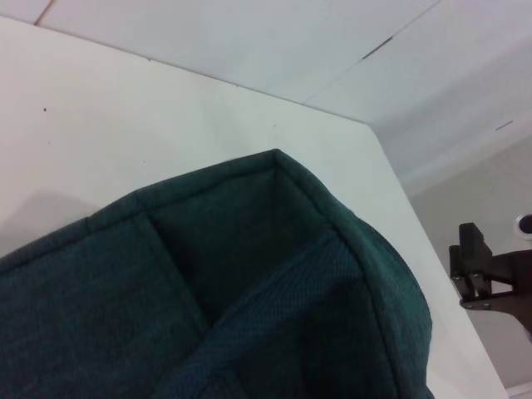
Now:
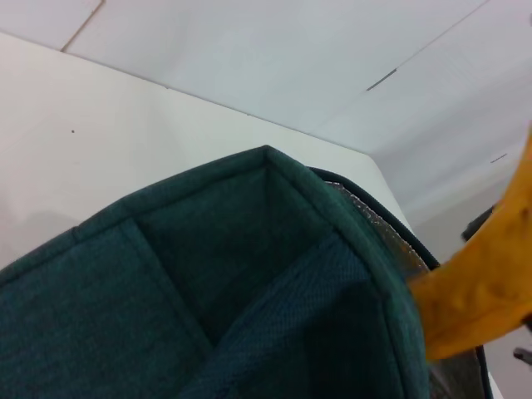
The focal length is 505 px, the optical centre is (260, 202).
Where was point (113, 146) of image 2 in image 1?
[89, 124]
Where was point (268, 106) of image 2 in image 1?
[258, 77]
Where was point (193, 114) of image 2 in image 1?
[177, 87]
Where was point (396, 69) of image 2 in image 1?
[391, 37]
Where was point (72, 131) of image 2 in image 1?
[45, 109]
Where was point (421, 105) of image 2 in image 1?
[420, 73]
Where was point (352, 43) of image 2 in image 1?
[344, 11]
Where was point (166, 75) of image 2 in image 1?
[148, 46]
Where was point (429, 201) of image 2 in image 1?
[431, 169]
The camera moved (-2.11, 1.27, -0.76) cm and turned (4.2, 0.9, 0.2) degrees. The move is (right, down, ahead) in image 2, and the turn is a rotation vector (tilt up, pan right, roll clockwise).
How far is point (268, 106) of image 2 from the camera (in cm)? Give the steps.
Match in image 1: (258, 77)
Lens distortion: small
Corrected for the turn = (258, 77) rotated by (-4.2, -0.9, -0.2) degrees = (250, 116)
Parallax in x = 250 − 268 = -18 px
Pixels from centre = 250 − 260 = -10 px
Depth = (focal length × move right − pixels from centre × move ahead) ÷ parallax = (505 × (-2.11) − (-10) × (-0.76)) ÷ (-18) = (-1065.55 − 7.6) ÷ (-18) = -1073.15 ÷ (-18) = 59.6 cm
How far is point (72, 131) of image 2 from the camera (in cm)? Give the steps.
Match in image 1: (45, 109)
Lens distortion: small
Corrected for the turn = (45, 109) rotated by (-4.2, -0.9, -0.2) degrees = (38, 147)
Parallax in x = 38 − 72 = -34 px
Pixels from centre = 38 − 260 = -222 px
Depth = (focal length × move right − pixels from centre × move ahead) ÷ parallax = (505 × (-2.11) − (-222) × (-0.76)) ÷ (-34) = (-1065.55 − 168.72) ÷ (-34) = -1234.27 ÷ (-34) = 36.3 cm
